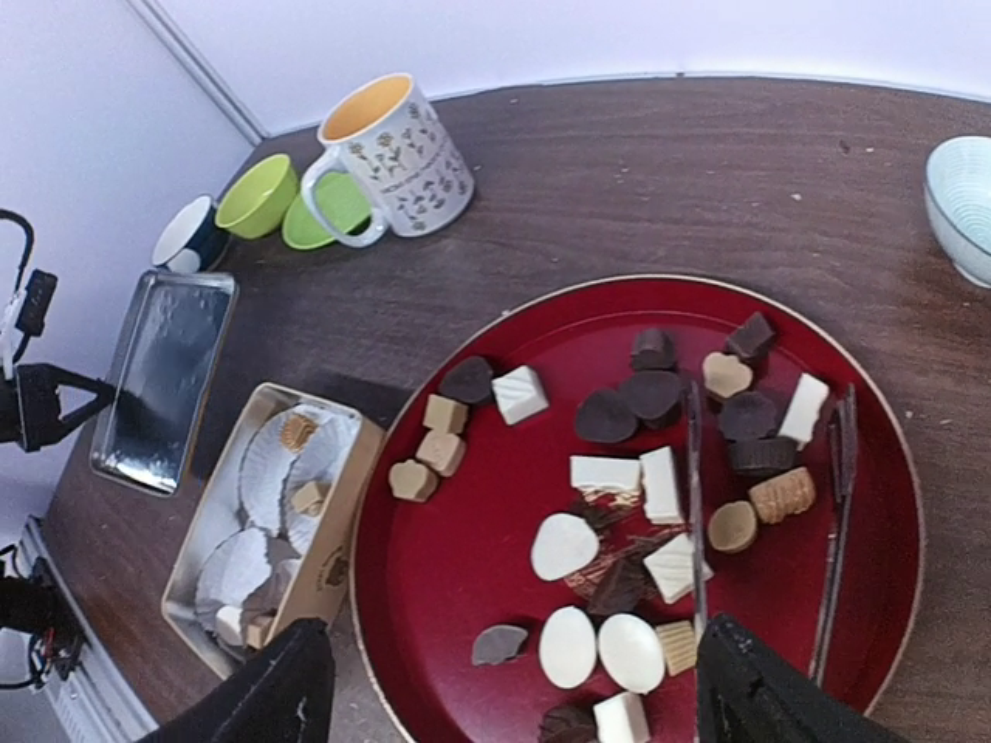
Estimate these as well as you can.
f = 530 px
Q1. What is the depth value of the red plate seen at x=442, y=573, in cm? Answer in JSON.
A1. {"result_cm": 28.4}

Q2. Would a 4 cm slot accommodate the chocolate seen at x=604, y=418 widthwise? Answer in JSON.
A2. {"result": true}

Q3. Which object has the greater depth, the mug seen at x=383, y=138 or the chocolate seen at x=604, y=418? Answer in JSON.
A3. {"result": "mug"}

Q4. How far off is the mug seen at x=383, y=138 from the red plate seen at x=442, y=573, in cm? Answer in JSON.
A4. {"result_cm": 29.5}

